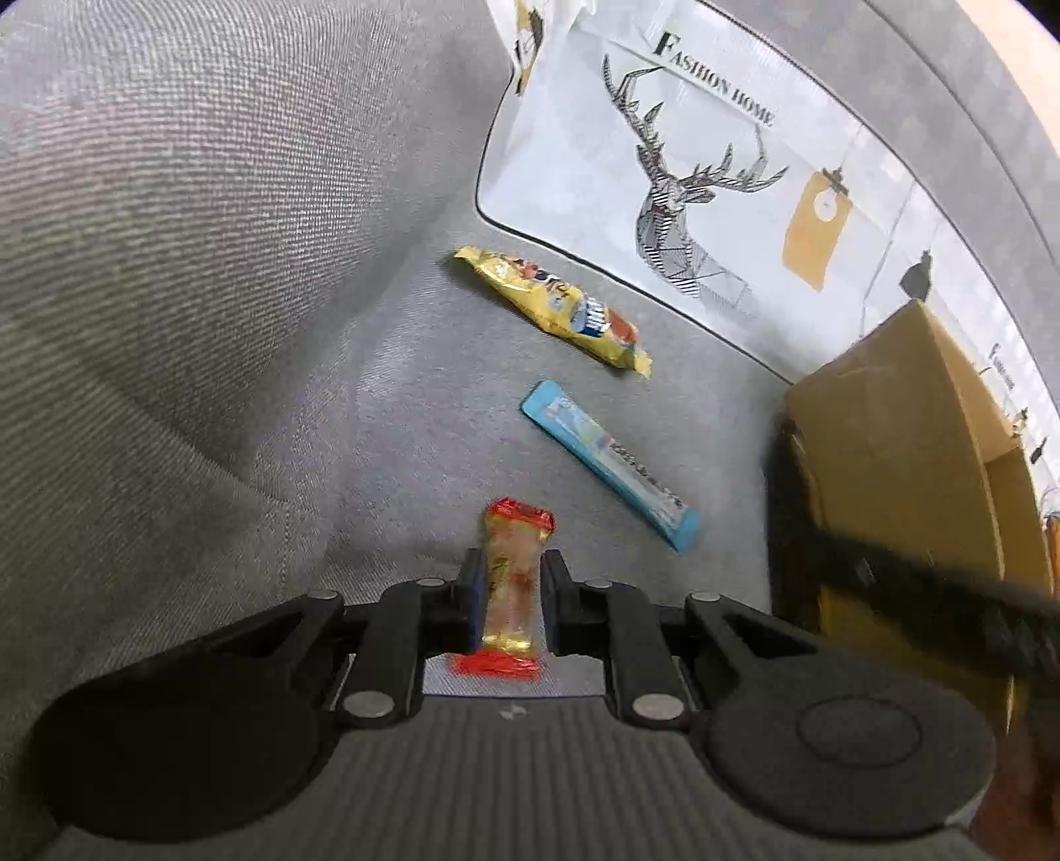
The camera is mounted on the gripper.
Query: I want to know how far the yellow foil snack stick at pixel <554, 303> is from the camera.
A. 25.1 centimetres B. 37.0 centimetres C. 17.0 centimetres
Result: A
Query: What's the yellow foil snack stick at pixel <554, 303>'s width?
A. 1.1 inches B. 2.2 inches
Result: A
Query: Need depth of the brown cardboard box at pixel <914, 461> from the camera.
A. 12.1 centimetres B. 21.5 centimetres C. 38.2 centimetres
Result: B
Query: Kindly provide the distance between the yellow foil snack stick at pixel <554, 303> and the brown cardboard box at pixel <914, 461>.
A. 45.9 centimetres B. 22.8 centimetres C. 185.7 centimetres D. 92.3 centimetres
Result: B
